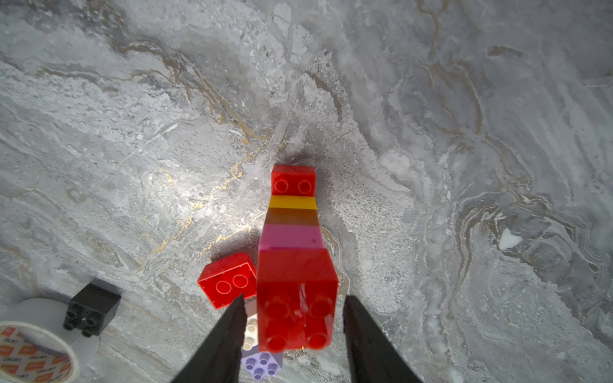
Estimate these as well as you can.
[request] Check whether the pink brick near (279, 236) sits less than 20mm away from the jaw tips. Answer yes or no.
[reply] No.
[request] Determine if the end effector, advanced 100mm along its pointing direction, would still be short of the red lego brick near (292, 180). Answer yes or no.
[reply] No.
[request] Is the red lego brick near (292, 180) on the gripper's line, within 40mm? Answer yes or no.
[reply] Yes.
